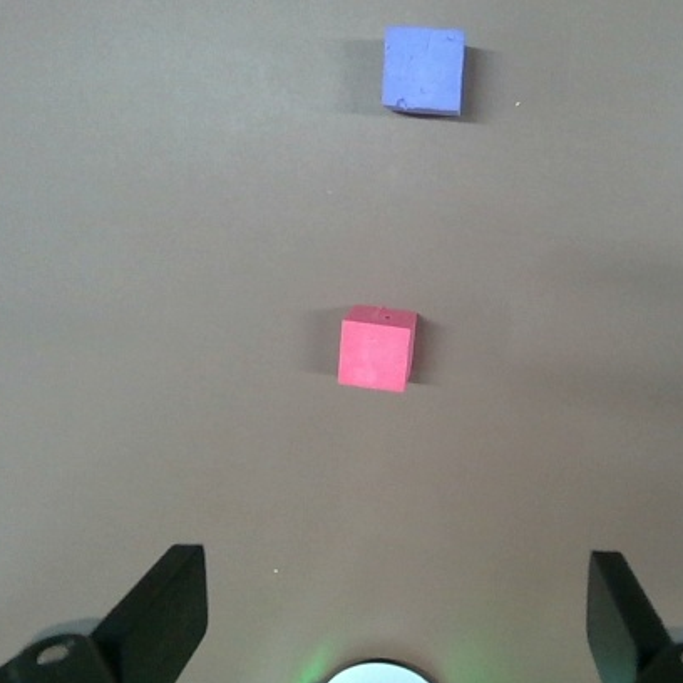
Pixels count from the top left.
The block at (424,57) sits 50 centimetres from the camera.
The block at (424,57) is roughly 6 centimetres across.
